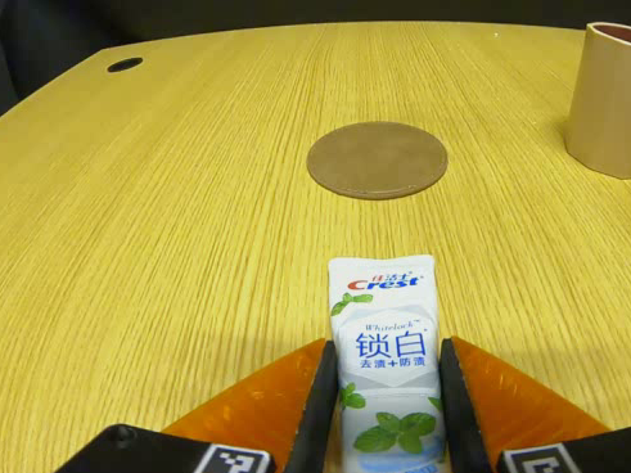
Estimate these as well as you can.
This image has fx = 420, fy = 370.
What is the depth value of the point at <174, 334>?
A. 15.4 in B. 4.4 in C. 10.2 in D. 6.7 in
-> D. 6.7 in
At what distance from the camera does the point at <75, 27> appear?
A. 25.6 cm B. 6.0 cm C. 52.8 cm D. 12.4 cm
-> C. 52.8 cm
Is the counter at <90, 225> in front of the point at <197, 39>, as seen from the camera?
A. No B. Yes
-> B. Yes
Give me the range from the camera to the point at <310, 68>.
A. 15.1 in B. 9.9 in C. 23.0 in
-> A. 15.1 in
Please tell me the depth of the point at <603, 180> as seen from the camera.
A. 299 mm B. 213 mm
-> B. 213 mm
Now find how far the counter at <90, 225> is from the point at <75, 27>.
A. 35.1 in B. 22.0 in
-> B. 22.0 in
